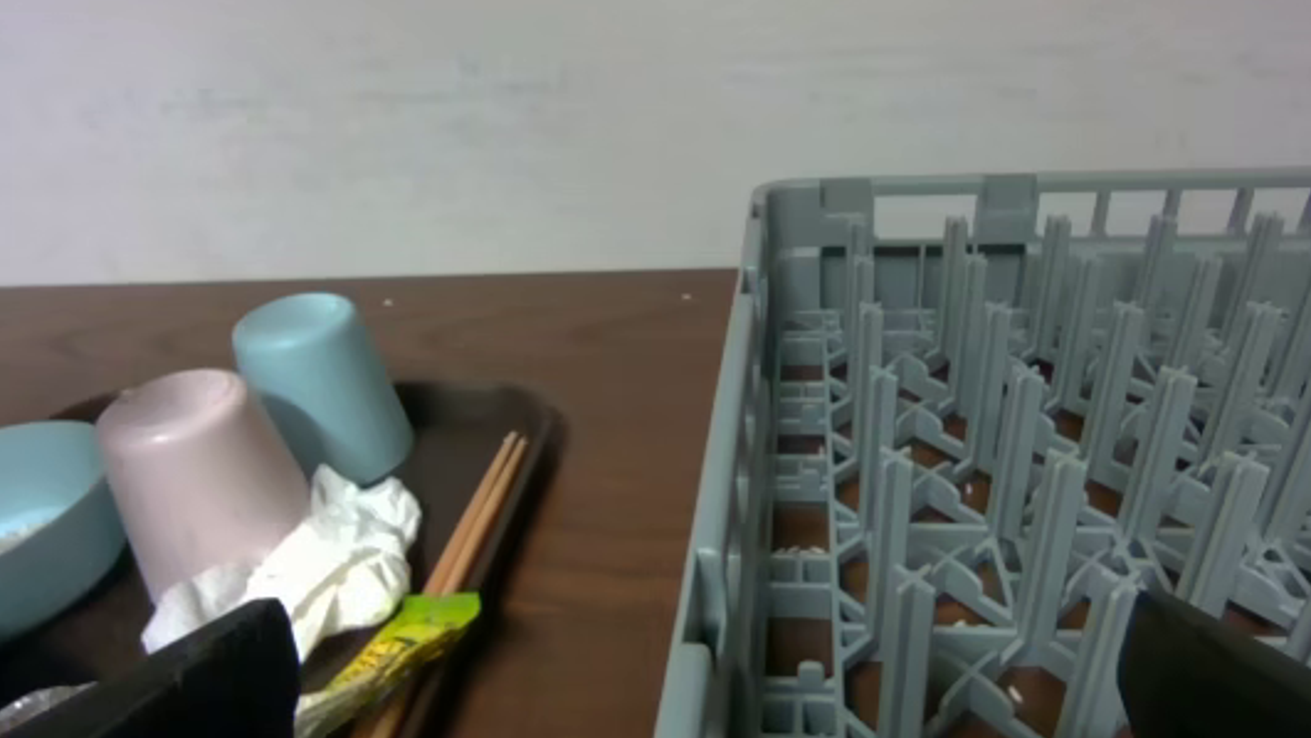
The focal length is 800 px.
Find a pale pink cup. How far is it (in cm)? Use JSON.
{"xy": [203, 470], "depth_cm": 30.7}
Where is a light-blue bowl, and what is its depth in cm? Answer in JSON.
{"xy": [16, 475], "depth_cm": 37.9}
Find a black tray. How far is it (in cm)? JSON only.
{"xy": [82, 647], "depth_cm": 32.1}
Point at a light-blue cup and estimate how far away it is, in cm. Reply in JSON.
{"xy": [312, 366], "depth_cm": 37.0}
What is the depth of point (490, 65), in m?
0.555
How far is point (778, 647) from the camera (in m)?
0.290
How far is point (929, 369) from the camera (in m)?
0.451
